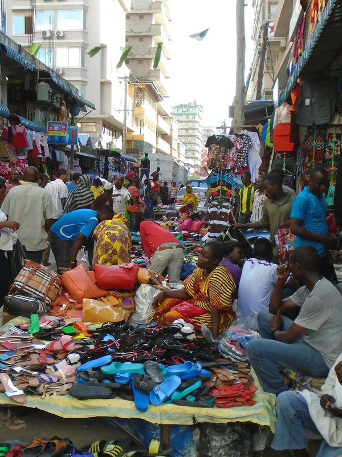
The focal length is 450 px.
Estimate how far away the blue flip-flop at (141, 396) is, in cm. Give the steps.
Opposite edges: (134, 376), (140, 411)
Real size ≈ 24.0 cm
Size in the image = √((140 − 134)² + (411 − 376)²) = 36 px
Distance from the camera = focal length × real size / size in the image = 450 × 24.0 / 36 = 300.0 cm
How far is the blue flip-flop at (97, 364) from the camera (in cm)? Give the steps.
Opposite edges: (77, 369), (112, 357)
Real size ≈ 29.6 cm
Size in the image = √((112 − 77)² + (369 − 357)²) = 37 px
Distance from the camera = focal length × real size / size in the image = 450 × 29.6 / 37 = 360.0 cm
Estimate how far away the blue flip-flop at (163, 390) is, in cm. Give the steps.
Opposite edges: (176, 375), (151, 404)
Real size ≈ 26.6 cm
Size in the image = √((176 − 151)² + (404 − 375)²) = 38 px
Distance from the camera = focal length × real size / size in the image = 450 × 26.6 / 38 = 315.0 cm
